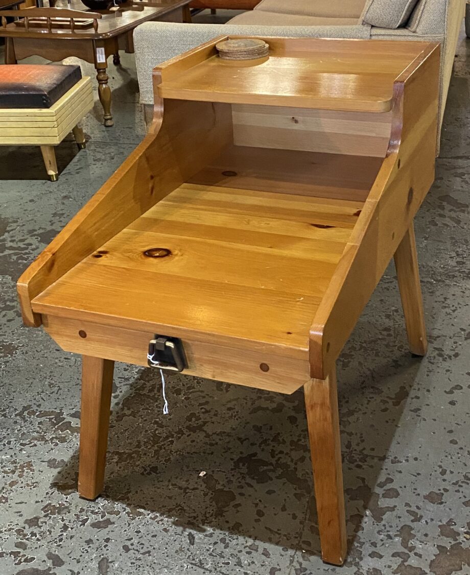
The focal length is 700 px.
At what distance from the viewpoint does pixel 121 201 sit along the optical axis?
53.5 inches

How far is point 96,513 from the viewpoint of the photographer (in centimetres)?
143

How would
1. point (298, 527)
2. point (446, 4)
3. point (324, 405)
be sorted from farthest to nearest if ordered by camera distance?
point (446, 4), point (298, 527), point (324, 405)

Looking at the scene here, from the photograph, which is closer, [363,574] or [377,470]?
[363,574]

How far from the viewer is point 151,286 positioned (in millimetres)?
1195

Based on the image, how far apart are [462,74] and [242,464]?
11.6 ft

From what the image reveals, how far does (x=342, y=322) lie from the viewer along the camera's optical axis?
1.08m

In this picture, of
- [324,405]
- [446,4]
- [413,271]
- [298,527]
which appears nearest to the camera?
[324,405]

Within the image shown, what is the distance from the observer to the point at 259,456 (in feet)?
5.11

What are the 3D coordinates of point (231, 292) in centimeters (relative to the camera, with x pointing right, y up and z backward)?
(-1, -1, -117)

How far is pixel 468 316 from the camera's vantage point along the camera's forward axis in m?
2.00

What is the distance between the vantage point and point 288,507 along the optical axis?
1416 mm

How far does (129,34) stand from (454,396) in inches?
127

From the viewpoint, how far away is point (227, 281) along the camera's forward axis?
47.3 inches

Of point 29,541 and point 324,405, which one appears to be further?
point 29,541

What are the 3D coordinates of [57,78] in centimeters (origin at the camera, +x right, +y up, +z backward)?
(-79, 93, -313)

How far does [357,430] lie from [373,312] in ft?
1.71

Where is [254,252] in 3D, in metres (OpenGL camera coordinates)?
(0.04, 0.07, -1.30)

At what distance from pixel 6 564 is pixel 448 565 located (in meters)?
0.83

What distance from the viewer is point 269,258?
50.0 inches

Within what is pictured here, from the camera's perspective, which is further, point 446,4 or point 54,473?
point 446,4

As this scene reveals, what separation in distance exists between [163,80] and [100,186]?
1690 mm

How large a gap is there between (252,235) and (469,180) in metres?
1.83
